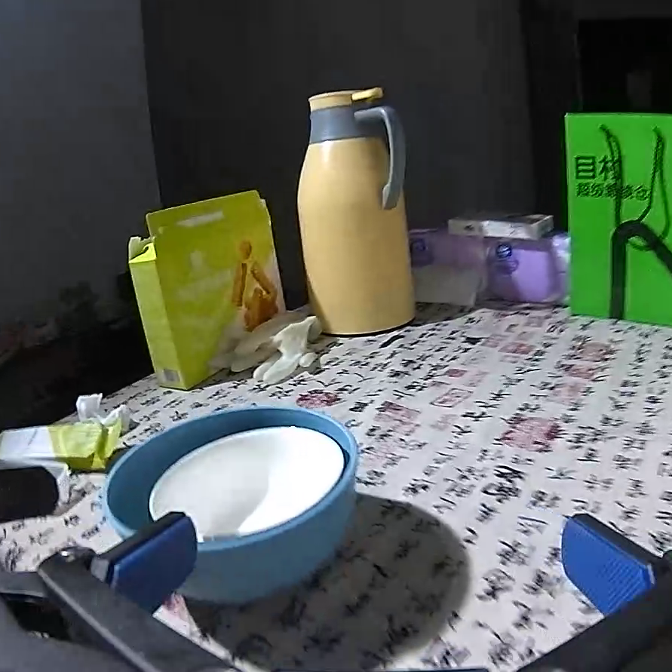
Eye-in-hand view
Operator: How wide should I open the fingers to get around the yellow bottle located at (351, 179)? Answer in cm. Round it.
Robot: About 14 cm, judging by the image.
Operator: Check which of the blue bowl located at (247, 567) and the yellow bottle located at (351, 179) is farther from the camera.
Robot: Probably the yellow bottle.
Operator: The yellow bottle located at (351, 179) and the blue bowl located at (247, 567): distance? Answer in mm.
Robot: roughly 526 mm
